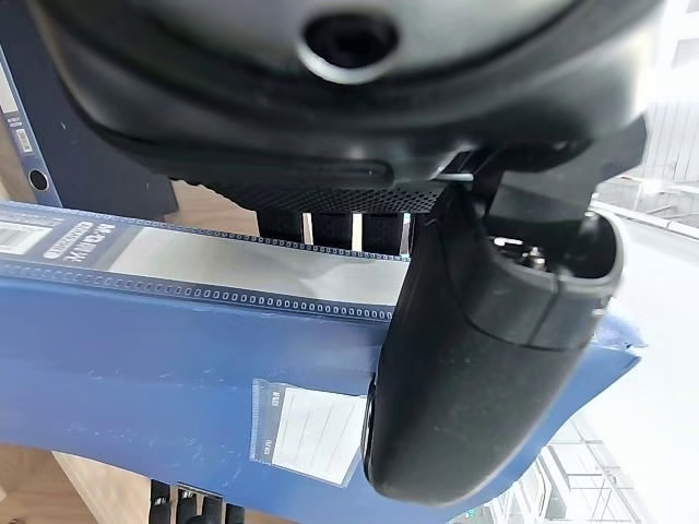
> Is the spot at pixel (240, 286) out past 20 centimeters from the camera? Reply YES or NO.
NO
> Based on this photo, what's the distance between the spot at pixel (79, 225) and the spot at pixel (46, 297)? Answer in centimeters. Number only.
2.4
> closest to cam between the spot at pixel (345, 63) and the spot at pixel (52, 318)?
spot at pixel (345, 63)
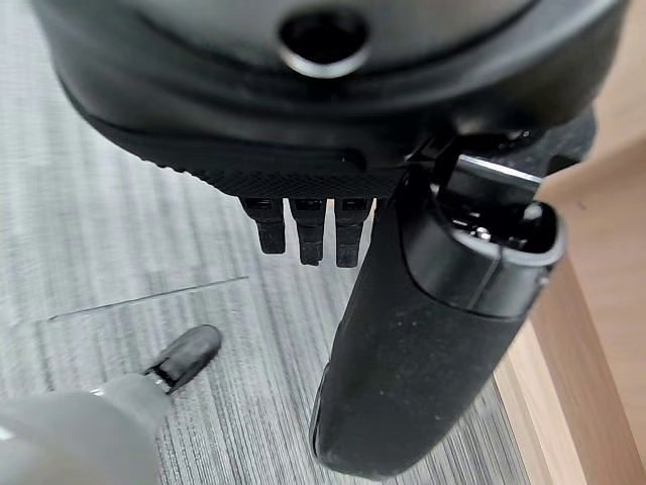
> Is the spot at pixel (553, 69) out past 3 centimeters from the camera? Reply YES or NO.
YES
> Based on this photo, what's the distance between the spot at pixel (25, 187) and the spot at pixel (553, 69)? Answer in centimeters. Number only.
73.5
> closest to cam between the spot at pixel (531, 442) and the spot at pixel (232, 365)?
spot at pixel (232, 365)
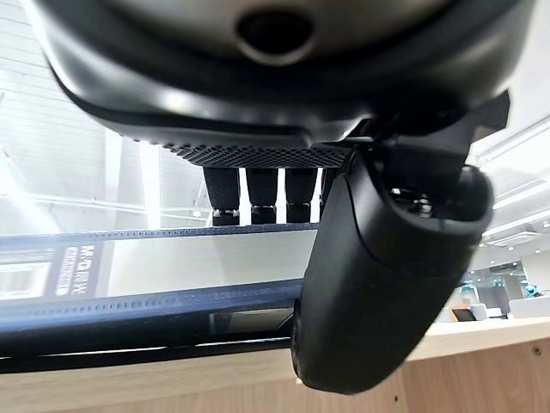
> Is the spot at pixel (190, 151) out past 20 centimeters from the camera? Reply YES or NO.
NO
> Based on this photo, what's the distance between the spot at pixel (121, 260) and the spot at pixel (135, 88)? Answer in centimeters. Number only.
8.4
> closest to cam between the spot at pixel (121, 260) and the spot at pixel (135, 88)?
spot at pixel (135, 88)
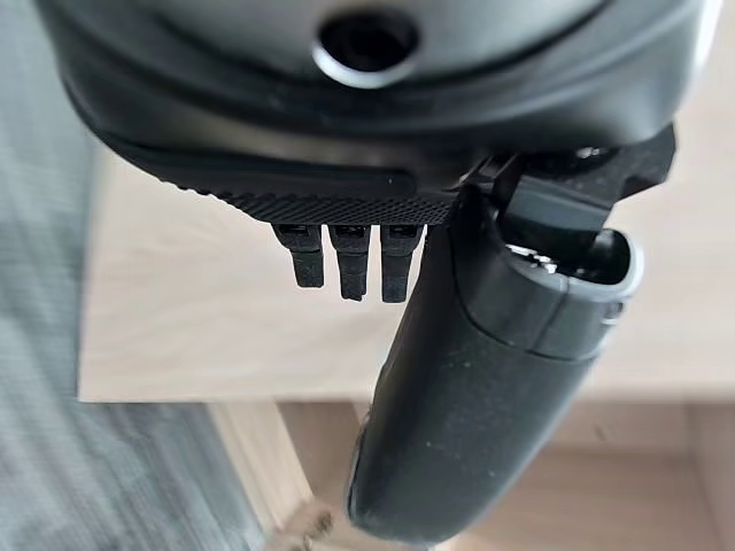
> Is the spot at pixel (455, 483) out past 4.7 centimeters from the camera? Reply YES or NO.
YES
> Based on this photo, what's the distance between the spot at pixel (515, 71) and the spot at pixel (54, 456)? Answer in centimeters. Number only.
76.7
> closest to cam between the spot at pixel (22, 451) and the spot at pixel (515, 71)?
spot at pixel (515, 71)
